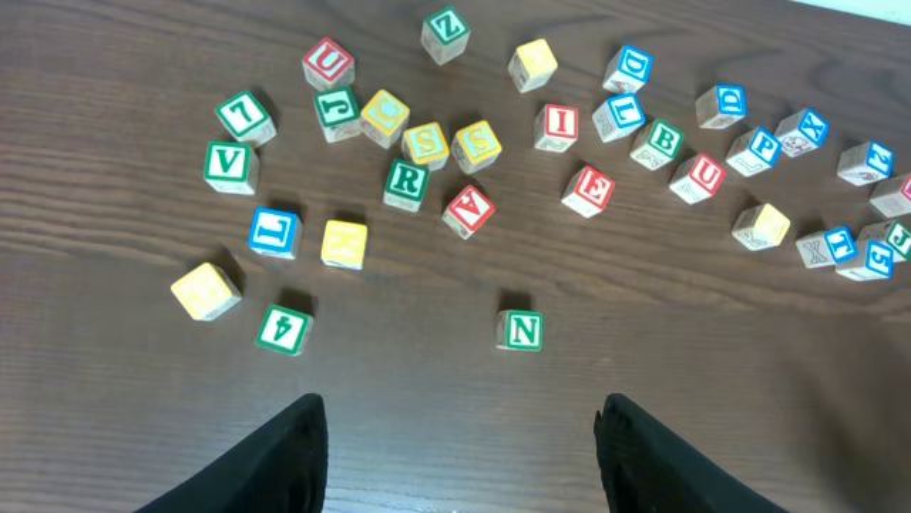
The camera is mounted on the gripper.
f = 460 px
Operator: Seen from the camera, to align the gripper with the red-faced cube near (590, 190), should I move the red-faced cube near (590, 190) right or left?
Robot: left
Operator: Would a coin placed midway between the yellow cube near (346, 234) and the red-faced cube near (590, 190) be on the left of the red-faced cube near (590, 190) in the photo?
Robot: yes
Operator: Reading the camera's view from left to right, is the gripper reached after the yellow cube near (346, 234)?
Robot: yes
